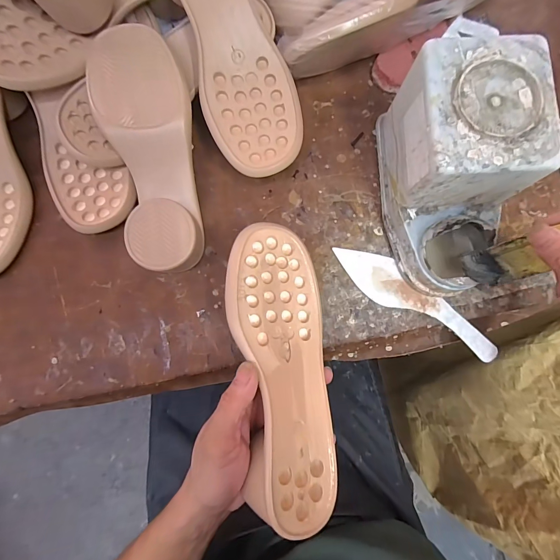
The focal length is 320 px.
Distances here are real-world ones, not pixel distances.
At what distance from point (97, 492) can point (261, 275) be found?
1.08m

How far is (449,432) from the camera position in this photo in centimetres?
55.5

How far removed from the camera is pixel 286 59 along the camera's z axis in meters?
0.32

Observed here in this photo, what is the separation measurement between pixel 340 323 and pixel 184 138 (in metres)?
0.24

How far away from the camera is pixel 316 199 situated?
357mm

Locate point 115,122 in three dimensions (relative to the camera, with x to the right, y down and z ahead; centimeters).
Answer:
(-15.4, -14.8, 30.4)

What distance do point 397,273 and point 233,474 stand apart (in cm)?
24.3

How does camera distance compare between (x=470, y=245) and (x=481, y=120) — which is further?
(x=470, y=245)

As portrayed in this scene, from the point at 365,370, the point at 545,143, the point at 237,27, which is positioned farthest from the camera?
the point at 365,370

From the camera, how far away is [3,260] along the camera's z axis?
340 millimetres

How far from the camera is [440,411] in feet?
1.84

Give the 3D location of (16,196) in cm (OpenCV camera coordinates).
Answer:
(-28.1, -8.9, 34.6)

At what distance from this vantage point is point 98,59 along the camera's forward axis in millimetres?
308

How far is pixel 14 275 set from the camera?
1.151 ft

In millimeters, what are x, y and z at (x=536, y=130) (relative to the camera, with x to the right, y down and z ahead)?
(194, -113, 245)

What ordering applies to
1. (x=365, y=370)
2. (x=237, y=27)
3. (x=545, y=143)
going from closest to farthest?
1. (x=545, y=143)
2. (x=237, y=27)
3. (x=365, y=370)

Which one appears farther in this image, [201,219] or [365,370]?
[365,370]

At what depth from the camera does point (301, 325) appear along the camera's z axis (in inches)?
11.92

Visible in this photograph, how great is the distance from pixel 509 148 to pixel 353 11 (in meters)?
0.18

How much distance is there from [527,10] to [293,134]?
33.5cm

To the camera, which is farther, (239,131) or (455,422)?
(455,422)

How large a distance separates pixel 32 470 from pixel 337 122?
130.3cm

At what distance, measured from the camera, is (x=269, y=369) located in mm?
267
